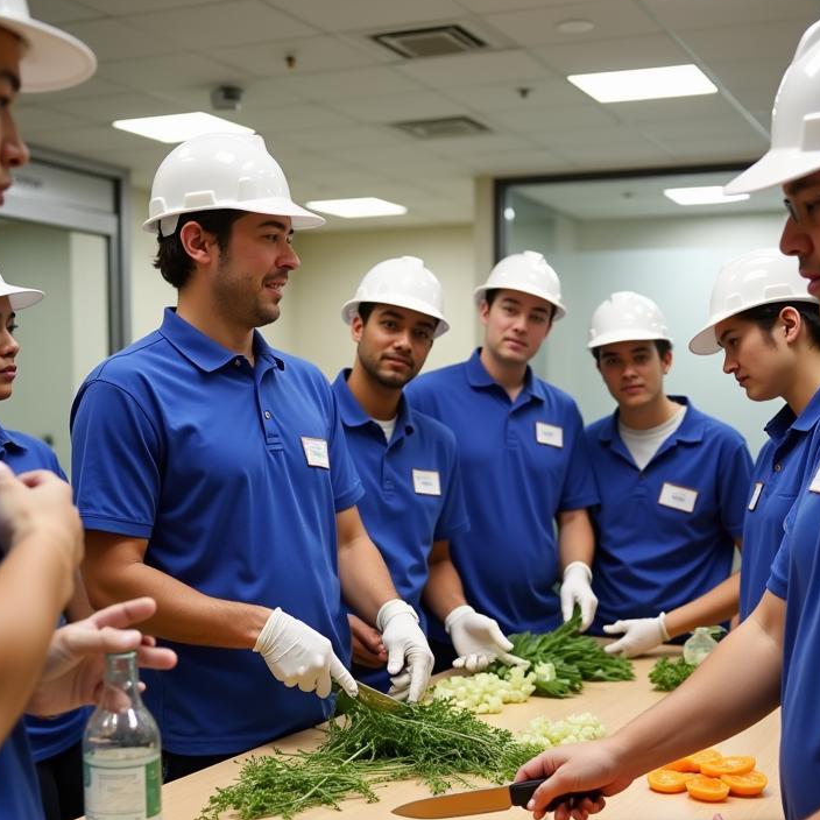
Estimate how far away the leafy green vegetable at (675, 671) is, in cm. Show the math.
Endpoints: (652, 688), (683, 657)
Actual size ≈ 11.7 cm
Apparent size = √((683 − 652)² + (688 − 657)²) = 44 px
Focal length ≈ 1160 px
Depth = focal length × actual size / apparent size = 1160 × 11.7 / 44 = 308.5 cm
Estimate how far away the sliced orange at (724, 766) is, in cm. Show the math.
Endpoints: (699, 765), (755, 765)
Actual size ≈ 10.3 cm
Apparent size = 755 − 699 = 56 px
Depth = focal length × actual size / apparent size = 1160 × 10.3 / 56 = 213.4 cm
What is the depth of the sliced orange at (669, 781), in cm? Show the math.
Endpoints: (647, 777), (689, 782)
Actual size ≈ 7.7 cm
Apparent size = √((689 − 647)² + (782 − 777)²) = 42 px
Depth = focal length × actual size / apparent size = 1160 × 7.7 / 42 = 212.7 cm
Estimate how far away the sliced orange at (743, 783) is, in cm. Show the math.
Endpoints: (728, 789), (768, 781)
Actual size ≈ 7.2 cm
Apparent size = √((768 − 728)² + (789 − 781)²) = 41 px
Depth = focal length × actual size / apparent size = 1160 × 7.2 / 41 = 203.7 cm
